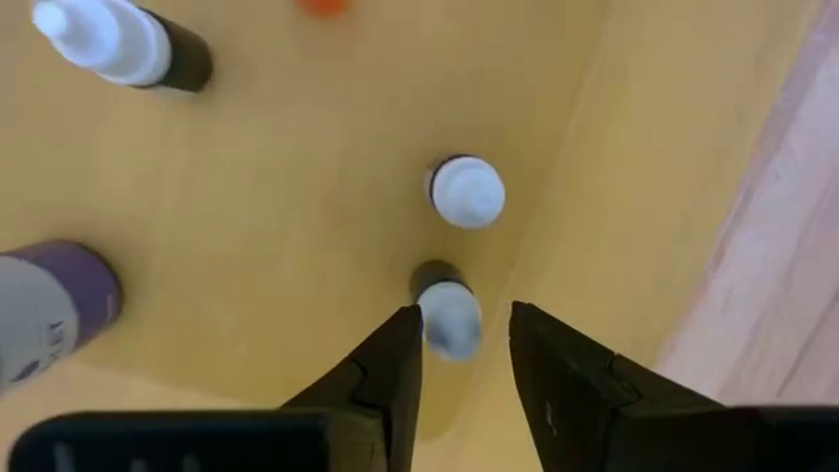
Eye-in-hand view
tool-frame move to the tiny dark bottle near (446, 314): 0.4 centimeters left, then 0.1 centimeters up, then 0.2 centimeters back
